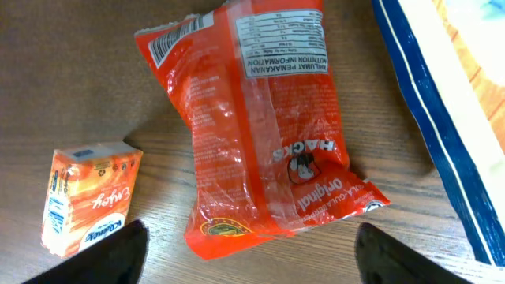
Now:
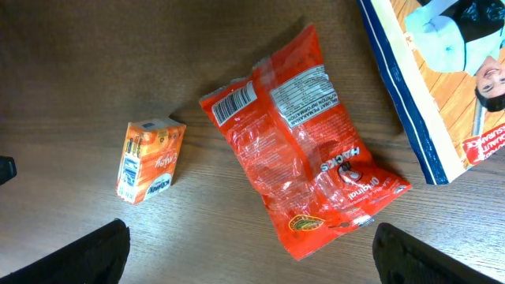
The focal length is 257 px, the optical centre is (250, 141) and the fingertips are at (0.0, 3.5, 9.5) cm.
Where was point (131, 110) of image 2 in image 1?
[81, 130]
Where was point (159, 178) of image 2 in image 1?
[104, 220]
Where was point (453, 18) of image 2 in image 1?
out of view
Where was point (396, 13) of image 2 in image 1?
out of view
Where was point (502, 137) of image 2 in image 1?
out of view
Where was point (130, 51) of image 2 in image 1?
[80, 58]
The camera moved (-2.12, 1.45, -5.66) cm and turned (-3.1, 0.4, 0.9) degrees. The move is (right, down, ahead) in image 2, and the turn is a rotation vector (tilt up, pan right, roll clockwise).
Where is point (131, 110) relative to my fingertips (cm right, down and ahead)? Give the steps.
Same point in image 1: (81, 130)
Lens distortion: small
With the camera's turn undone = (81, 130) rotated by (3.1, -0.4, -0.9) degrees = (78, 119)
Shift in x = 78 - 131 = -53 px
Pixels from centre = 78 - 250 = -172 px
Depth = (focal length * move right - pixels from centre * move ahead) / shift = (257 * (-2.12) - (-172) * (-5.66)) / (-53) = (-544.84 - 973.52) / (-53) = -1518.36 / (-53) = 28.6 cm
Right of the camera = (x - centre x) * depth / focal length = (131 - 250) * 28.6 / 257 = -13.2 cm
Down from the camera = (y - centre y) * depth / focal length = (110 - 141) * 28.6 / 257 = -3.4 cm
Offset = (right, down, depth) - fingertips = (-13.2, -3.4, 28.6) - (0.0, 3.5, 9.5) = (-13.2, -6.9, 19.1) cm
Would the fingertips close on that exact spot? no
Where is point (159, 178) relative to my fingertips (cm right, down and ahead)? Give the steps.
Same point in image 1: (104, 220)
Lens distortion: small
With the camera's turn undone = (104, 220) rotated by (3.1, -0.4, -0.9) degrees = (105, 208)
Shift in x = 105 - 159 = -54 px
Pixels from centre = 105 - 250 = -145 px
Depth = (focal length * move right - pixels from centre * move ahead) / shift = (257 * (-2.12) - (-145) * (-5.66)) / (-54) = (-544.84 - 820.7) / (-54) = -1365.54 / (-54) = 25.3 cm
Right of the camera = (x - centre x) * depth / focal length = (159 - 250) * 25.3 / 257 = -9.0 cm
Down from the camera = (y - centre y) * depth / focal length = (178 - 141) * 25.3 / 257 = 3.6 cm
Offset = (right, down, depth) - fingertips = (-9.0, 3.6, 25.3) - (0.0, 3.5, 9.5) = (-9.0, 0.1, 15.8) cm
Would the fingertips close on that exact spot? no
